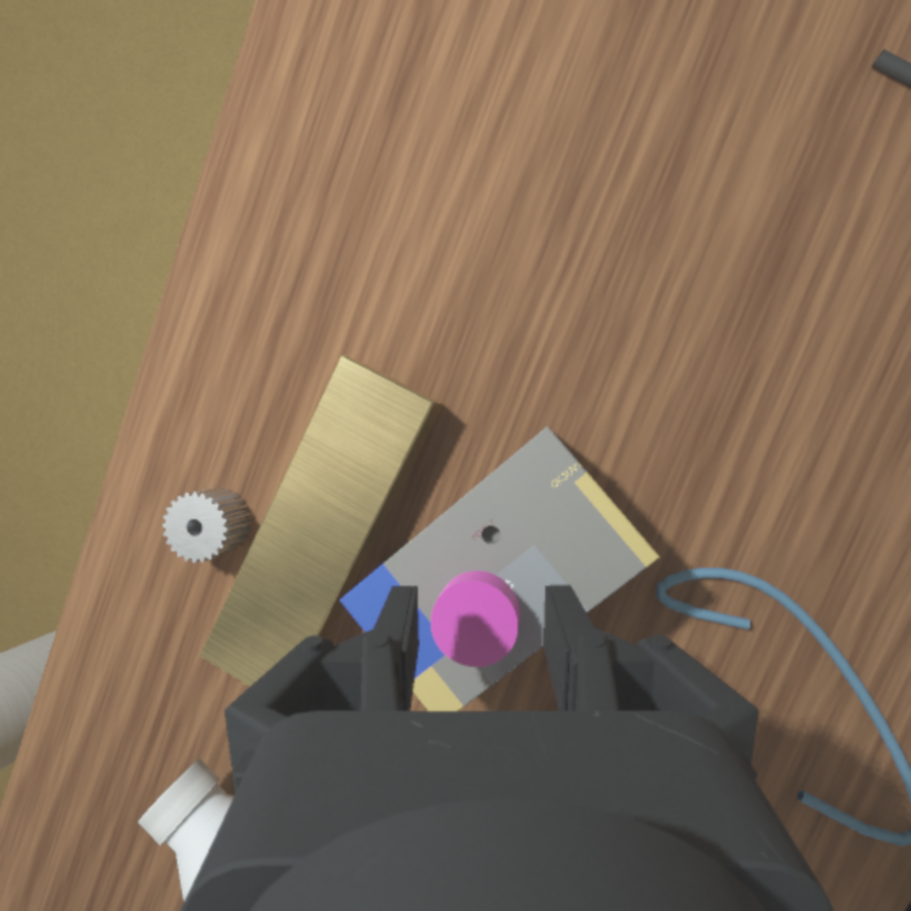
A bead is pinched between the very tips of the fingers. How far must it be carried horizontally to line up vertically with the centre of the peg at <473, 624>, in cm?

~1 cm

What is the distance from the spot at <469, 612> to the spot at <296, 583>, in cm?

~9 cm

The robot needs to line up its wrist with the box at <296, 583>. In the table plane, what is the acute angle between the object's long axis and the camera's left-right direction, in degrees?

~63°

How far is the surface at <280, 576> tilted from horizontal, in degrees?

~0°

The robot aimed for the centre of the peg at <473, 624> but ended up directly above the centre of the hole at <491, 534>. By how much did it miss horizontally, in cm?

~3 cm

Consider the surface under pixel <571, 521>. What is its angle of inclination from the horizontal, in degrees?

~0°

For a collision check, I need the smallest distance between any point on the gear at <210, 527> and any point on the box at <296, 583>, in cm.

~1 cm

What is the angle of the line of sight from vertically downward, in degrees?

~10°

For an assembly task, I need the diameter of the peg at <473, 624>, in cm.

~3 cm

